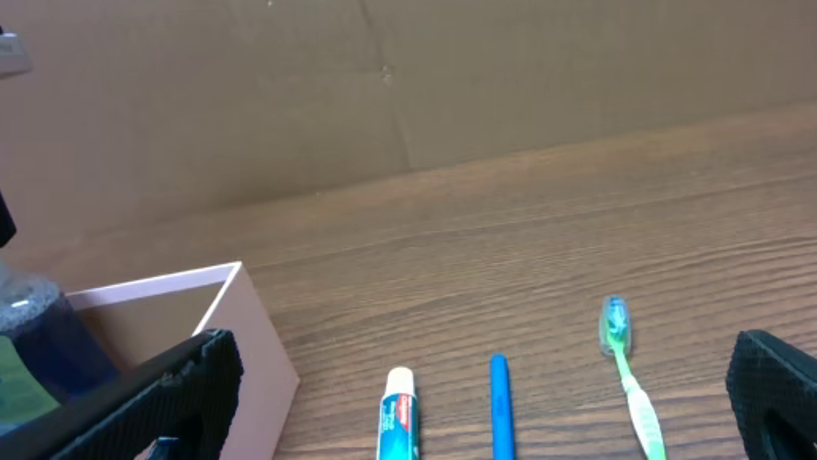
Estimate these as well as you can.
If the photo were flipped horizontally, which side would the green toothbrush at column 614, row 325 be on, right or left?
left
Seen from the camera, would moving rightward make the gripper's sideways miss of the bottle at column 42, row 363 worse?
yes
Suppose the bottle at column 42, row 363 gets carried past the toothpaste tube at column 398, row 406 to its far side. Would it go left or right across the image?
right
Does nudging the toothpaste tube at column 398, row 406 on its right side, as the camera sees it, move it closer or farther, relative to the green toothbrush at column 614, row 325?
farther
